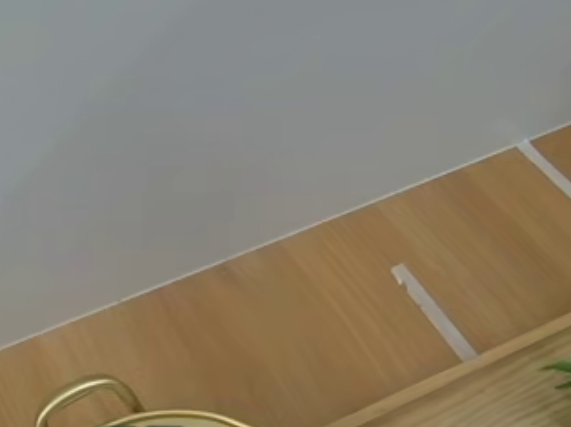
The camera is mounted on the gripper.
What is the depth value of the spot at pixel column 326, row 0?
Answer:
Depth: 37.2 centimeters.
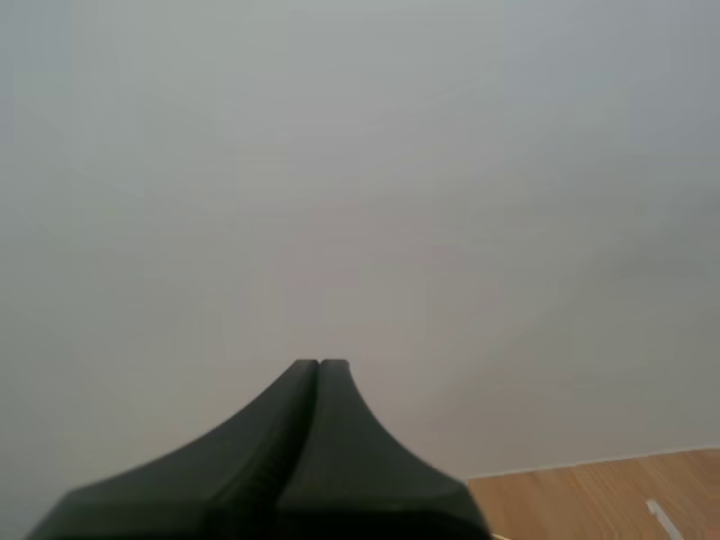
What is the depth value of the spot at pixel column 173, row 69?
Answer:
Depth: 31.8 centimeters.
